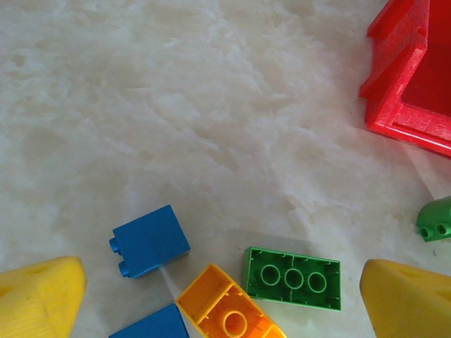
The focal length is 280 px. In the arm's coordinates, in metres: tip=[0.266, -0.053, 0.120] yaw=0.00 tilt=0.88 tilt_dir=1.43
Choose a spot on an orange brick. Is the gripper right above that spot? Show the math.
Orange brick: at (229, 310)
Where the gripper would land: (199, 281)
Offset right in the picture ≈ 0.016 m
Offset up in the picture ≈ -0.015 m
Picture right, in the arm's axes = (cos(yaw), sin(yaw)) = (cos(0.00), sin(0.00)) = (1.000, 0.000)
Picture up, in the arm's axes = (-sin(yaw), cos(yaw)) = (0.000, 1.000)
Move = offset right × picture right + offset up × picture up = 0.016 × (1.000, 0.000) + (-0.015) × (0.000, 1.000) = (0.016, -0.015) m
New position = tip + move = (0.266, -0.053) + (0.016, -0.015) = (0.282, -0.068) m
Length of the move = √(0.016² + (-0.015)²) = 0.022 m
Lined up (within 0.02 m)? 0.022 ≥ 0.02, so no
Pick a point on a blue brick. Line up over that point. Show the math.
Blue brick: at (149, 241)
Where the gripper would land: (199, 281)
Offset right in the picture ≈ -0.032 m
Offset up in the picture ≈ 0.022 m
Picture right, in the arm's axes = (cos(yaw), sin(yaw)) = (cos(0.00), sin(0.00)) = (1.000, 0.000)
Picture up, in the arm's axes = (-sin(yaw), cos(yaw)) = (0.000, 1.000)
Move = offset right × picture right + offset up × picture up = -0.032 × (1.000, 0.000) + 0.022 × (0.000, 1.000) = (-0.032, 0.022) m
New position = tip + move = (0.266, -0.053) + (-0.032, 0.022) = (0.234, -0.031) m
Length of the move = √((-0.032)² + 0.022²) = 0.039 m
Already lined up (within 0.02 m)? 0.039 ≥ 0.02, so no
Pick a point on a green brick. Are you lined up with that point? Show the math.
Green brick: at (294, 277)
Where the gripper would land: (199, 281)
Offset right in the picture ≈ 0.065 m
Offset up in the picture ≈ 0.003 m
Picture right, in the arm's axes = (cos(yaw), sin(yaw)) = (cos(0.00), sin(0.00)) = (1.000, 0.000)
Picture up, in the arm's axes = (-sin(yaw), cos(yaw)) = (0.000, 1.000)
Move = offset right × picture right + offset up × picture up = 0.065 × (1.000, 0.000) + 0.003 × (0.000, 1.000) = (0.065, 0.003) m
New position = tip + move = (0.266, -0.053) + (0.065, 0.003) = (0.331, -0.050) m
Length of the move = √(0.065² + 0.003²) = 0.065 m
Lined up (within 0.02 m)? 0.065 ≥ 0.02, so no
